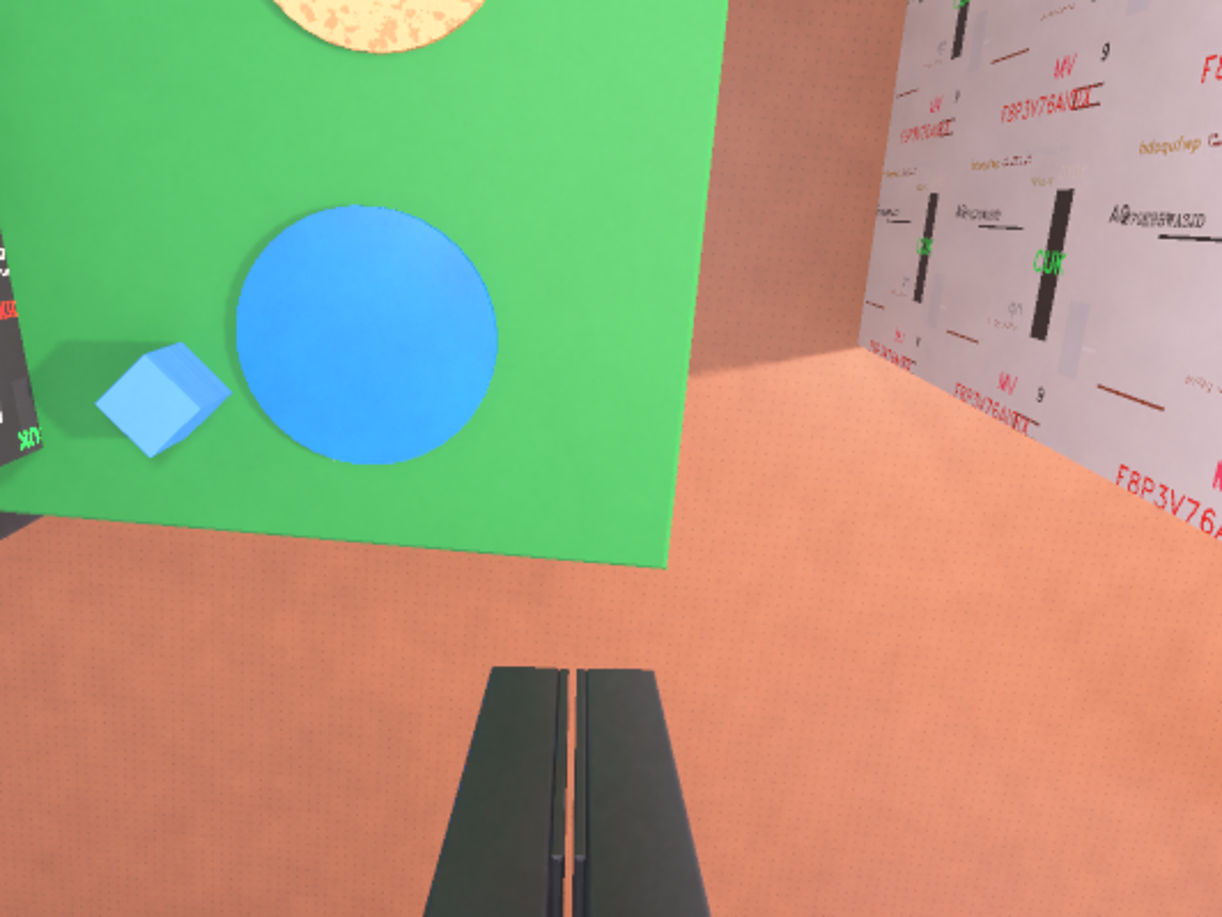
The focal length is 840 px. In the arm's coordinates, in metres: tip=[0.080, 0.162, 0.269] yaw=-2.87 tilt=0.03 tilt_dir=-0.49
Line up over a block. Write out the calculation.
Block: at (164, 398)
Where the gripper would land: (588, 394)
Gap right in the image: about -0.156 m
Gap up in the image: about 0.001 m
Image right, in the arm's axes = (cos(yaw), sin(yaw)) = (cos(-2.87), sin(-2.87)) = (-0.963, -0.268)
Image up, in the arm's axes = (-sin(yaw), cos(yaw)) = (0.268, -0.963)
Move = gap right * image right + gap up * image up = -0.156 * (-0.963, -0.268) + 0.001 * (0.268, -0.963) = (0.150, 0.041) m
Target = tip + move = (0.080, 0.162) + (0.150, 0.041) = (0.230, 0.203) m
Length of the move = sqrt(0.150^2 + 0.041^2) = 0.156 m
Lined up already (within 0.02 m)? 0.156 >= 0.02, so no
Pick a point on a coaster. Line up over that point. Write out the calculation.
Coaster: at (366, 334)
Where the gripper would land: (588, 394)
Gap right in the image: about -0.087 m
Gap up in the image: about 0.023 m
Image right, in the arm's axes = (cos(yaw), sin(yaw)) = (cos(-2.87), sin(-2.87)) = (-0.963, -0.268)
Image up, in the arm's axes = (-sin(yaw), cos(yaw)) = (0.268, -0.963)
Move = gap right * image right + gap up * image up = -0.087 * (-0.963, -0.268) + 0.023 * (0.268, -0.963) = (0.090, 0.001) m
Target = tip + move = (0.080, 0.162) + (0.090, 0.001) = (0.170, 0.163) m
Length of the move = sqrt(0.090^2 + 0.001^2) = 0.090 m
Lined up already (within 0.02 m)? 0.090 >= 0.02, so no
